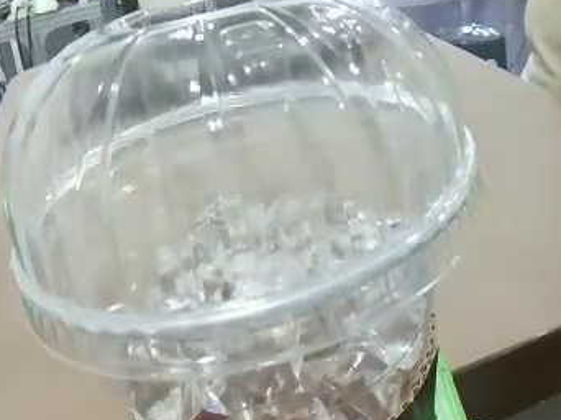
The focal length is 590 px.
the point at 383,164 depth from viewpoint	3.4 in
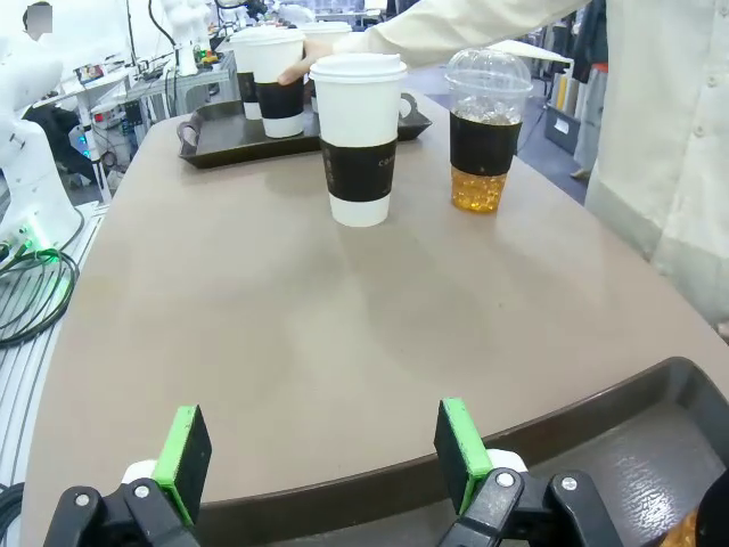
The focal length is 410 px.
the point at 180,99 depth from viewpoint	79.8 in
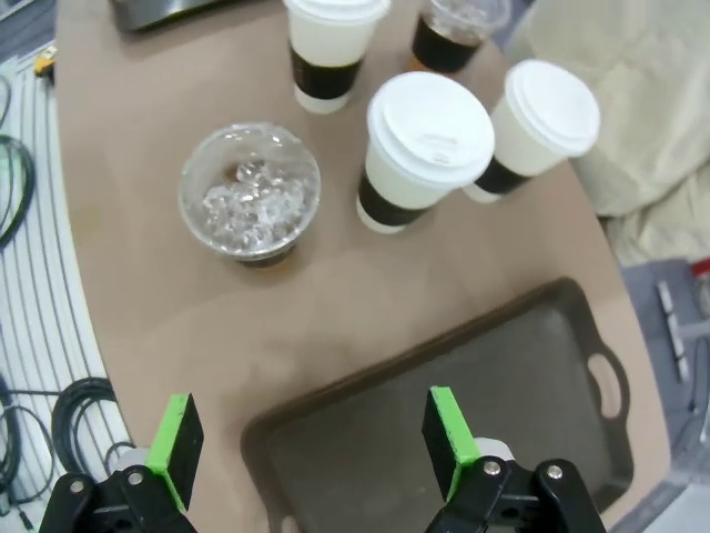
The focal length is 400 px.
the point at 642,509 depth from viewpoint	55.7 in
